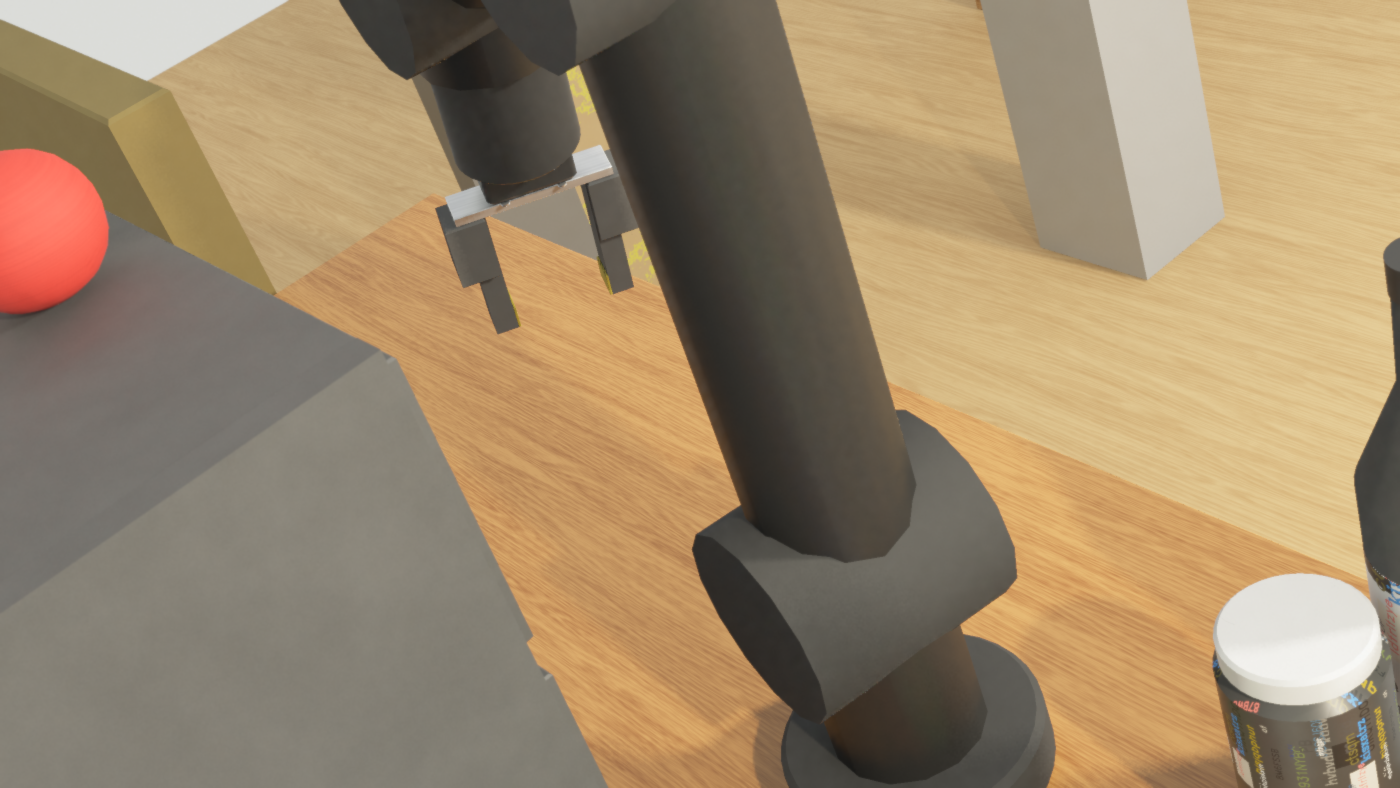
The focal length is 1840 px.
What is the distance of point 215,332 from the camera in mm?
624

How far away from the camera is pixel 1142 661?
1010 mm

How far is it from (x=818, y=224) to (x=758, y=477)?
13.1cm

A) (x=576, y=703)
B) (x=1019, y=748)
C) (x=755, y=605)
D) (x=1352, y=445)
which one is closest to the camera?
(x=755, y=605)

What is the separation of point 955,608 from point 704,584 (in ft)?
0.433

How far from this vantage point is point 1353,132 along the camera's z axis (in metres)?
2.894

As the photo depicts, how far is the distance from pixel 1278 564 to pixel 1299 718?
0.876 feet

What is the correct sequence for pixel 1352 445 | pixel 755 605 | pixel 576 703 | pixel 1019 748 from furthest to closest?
1. pixel 1352 445
2. pixel 576 703
3. pixel 1019 748
4. pixel 755 605

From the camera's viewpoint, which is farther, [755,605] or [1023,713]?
[1023,713]

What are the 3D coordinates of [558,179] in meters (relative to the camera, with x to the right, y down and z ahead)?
(-0.080, -0.121, 1.040)

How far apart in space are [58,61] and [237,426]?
137.8 centimetres

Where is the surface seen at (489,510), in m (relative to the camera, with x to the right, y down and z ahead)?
(-0.151, 0.084, 1.321)

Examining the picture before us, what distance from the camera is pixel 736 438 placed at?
82.9 centimetres

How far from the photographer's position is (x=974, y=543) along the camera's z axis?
0.879m

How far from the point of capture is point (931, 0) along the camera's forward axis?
12.383 feet

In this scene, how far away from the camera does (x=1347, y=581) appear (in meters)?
1.011

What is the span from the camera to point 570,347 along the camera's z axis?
1469mm

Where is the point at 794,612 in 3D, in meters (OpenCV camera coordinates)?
(0.044, 0.101, 0.849)

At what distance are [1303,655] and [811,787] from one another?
283 mm

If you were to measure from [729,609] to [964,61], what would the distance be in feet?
8.964

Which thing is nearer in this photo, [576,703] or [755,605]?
[755,605]

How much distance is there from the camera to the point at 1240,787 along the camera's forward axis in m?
0.849

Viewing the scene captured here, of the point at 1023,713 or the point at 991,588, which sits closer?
the point at 991,588
